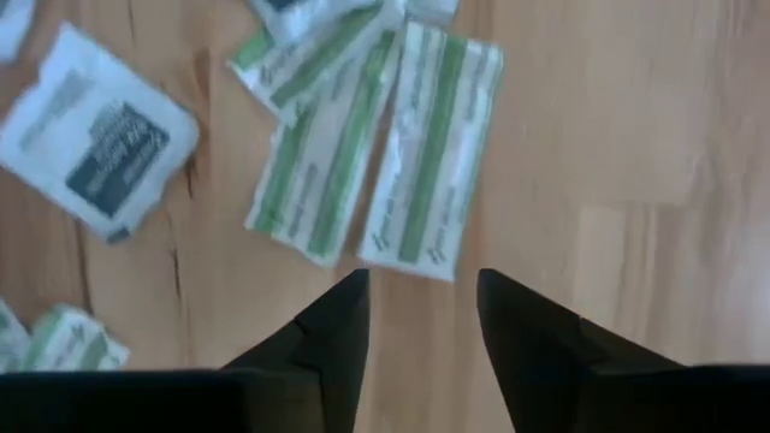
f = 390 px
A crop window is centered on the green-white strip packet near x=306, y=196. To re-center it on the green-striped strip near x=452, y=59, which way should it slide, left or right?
Right.
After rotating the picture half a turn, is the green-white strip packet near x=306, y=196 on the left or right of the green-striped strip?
Right.
